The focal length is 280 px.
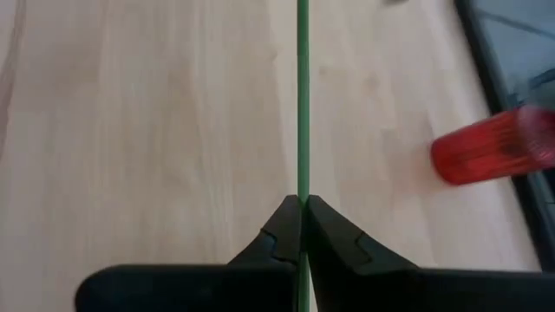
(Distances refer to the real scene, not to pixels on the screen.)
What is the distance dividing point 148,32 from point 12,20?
3.34 inches

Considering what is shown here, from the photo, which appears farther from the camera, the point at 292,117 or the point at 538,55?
the point at 538,55

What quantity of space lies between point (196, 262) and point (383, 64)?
0.281m

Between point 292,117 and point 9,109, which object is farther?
point 292,117

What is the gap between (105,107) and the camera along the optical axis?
198 mm

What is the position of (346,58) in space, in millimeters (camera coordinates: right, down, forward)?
(72, -106, 299)

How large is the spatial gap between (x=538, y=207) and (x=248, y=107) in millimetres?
350

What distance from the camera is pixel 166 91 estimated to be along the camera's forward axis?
0.217 metres

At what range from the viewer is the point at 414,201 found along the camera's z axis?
0.910 feet

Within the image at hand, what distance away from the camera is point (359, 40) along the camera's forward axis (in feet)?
1.034

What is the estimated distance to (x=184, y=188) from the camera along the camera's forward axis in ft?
0.661

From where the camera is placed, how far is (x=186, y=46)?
235 millimetres

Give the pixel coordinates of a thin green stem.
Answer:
(303, 103)

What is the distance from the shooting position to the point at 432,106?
329 millimetres

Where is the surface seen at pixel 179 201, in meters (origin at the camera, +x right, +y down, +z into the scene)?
(-0.071, 0.031, 0.198)

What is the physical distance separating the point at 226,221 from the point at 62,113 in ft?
0.437

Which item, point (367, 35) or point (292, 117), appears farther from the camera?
point (367, 35)

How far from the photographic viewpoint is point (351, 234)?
72mm
